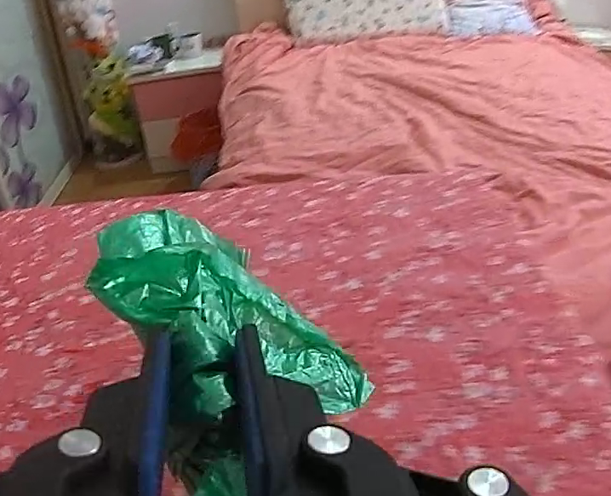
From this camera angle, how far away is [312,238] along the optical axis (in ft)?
1.422

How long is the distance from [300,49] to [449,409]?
183.8 centimetres

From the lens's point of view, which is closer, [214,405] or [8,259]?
[214,405]

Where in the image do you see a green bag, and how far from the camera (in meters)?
(207, 316), 0.130 meters

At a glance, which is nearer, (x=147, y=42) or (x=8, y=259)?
(x=8, y=259)

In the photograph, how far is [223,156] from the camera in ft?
4.470

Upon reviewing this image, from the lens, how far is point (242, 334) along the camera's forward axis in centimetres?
11.6

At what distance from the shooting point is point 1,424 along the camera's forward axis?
273 millimetres

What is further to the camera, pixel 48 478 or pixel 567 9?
pixel 567 9

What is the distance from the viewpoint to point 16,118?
1.805 meters

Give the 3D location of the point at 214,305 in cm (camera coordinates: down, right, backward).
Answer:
(1.5, -2.3, -13.4)

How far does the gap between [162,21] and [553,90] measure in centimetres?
170.2

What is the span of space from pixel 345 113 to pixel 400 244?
1005mm

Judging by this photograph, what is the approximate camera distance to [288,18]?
1998 millimetres

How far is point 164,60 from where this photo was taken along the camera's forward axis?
205.5 centimetres

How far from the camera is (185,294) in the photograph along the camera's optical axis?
13.3 centimetres

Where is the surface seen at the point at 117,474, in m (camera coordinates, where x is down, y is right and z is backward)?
(0.036, -0.028, -0.073)

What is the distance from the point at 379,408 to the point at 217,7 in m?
2.275
